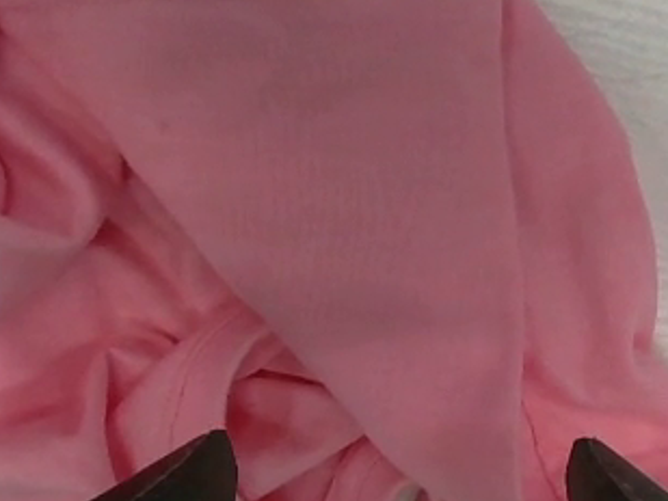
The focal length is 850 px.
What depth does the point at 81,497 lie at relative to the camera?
0.208 m

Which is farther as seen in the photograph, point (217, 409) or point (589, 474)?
point (217, 409)

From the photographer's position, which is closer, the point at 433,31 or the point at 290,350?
the point at 433,31

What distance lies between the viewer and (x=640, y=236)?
19.3 centimetres

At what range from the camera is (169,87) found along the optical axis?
188mm

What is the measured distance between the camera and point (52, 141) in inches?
7.73

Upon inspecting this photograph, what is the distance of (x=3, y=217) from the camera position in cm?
18.3

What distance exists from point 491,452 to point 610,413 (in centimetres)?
4.2

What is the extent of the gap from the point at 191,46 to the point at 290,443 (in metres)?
0.098

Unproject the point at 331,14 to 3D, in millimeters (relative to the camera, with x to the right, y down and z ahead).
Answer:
(0, -49, 187)

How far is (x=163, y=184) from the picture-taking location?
191 millimetres

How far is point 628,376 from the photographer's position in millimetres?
195

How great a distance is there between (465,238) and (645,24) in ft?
0.224

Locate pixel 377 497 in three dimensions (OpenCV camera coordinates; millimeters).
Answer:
(11, 65, 217)

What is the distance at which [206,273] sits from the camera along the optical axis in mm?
219

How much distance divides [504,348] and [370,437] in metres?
0.038

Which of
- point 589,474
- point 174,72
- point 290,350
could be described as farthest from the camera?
point 290,350

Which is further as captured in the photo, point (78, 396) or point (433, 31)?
point (78, 396)

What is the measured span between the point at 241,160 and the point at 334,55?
0.030 metres

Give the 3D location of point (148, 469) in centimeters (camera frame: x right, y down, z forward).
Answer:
(-2.8, 3.3, 12.9)

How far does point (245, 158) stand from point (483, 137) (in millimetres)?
52

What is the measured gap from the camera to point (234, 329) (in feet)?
0.686

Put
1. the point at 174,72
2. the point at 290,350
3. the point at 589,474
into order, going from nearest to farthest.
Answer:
the point at 589,474 → the point at 174,72 → the point at 290,350
